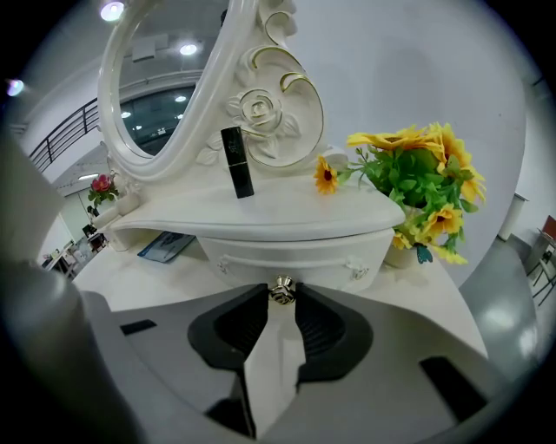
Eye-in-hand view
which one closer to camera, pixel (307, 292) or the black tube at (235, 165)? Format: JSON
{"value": "pixel (307, 292)"}
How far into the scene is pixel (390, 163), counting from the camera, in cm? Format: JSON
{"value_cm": 10.0}
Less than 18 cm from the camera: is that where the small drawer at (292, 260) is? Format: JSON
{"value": true}
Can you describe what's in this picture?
A gripper reaches toward the knob of a white dressing table that has an ornate mirror, a small black tube on its shelf and a pot of yellow flowers at the side.
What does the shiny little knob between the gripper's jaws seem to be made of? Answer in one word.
Metal
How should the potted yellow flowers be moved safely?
Hold them by the pot and keep it upright so the petals and leaves aren't crushed.
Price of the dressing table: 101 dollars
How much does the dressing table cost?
The dressing table costs 101 dollars.
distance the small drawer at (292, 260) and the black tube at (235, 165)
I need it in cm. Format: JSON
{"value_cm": 10.7}
